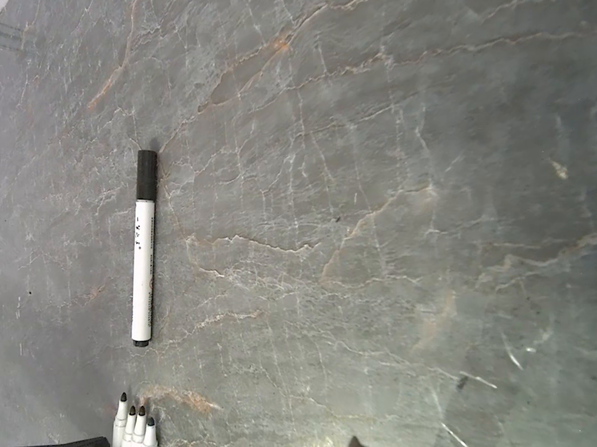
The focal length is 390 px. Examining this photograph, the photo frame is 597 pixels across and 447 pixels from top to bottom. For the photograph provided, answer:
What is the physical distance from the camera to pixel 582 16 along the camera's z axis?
0.455 feet

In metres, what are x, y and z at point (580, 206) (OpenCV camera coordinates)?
(0.083, -0.004, 0.137)

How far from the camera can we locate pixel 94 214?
0.336m

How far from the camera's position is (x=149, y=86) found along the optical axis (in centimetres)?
28.0

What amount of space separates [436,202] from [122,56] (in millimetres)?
273

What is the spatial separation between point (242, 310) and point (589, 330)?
5.77 inches

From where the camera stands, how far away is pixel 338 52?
0.613 feet

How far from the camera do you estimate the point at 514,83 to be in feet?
0.484

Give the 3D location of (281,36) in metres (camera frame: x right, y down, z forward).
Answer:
(-0.011, -0.089, 0.207)

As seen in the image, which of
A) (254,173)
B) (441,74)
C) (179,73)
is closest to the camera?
(441,74)

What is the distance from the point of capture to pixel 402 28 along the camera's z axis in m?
0.170

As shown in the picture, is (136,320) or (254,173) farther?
(136,320)

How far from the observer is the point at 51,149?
40.2 cm

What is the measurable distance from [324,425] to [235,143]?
5.88 inches

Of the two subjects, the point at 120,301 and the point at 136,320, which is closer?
the point at 136,320

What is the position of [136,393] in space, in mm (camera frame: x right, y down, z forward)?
(-132, 131, 288)

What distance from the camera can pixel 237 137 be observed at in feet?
0.736

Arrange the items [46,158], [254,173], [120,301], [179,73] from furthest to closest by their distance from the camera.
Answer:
1. [46,158]
2. [120,301]
3. [179,73]
4. [254,173]

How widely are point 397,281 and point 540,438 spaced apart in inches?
2.54

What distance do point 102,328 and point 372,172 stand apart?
28.2cm

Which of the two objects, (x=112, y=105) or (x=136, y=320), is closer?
(x=136, y=320)

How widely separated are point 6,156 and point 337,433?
0.601 m

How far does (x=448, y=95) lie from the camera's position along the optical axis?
15.9cm
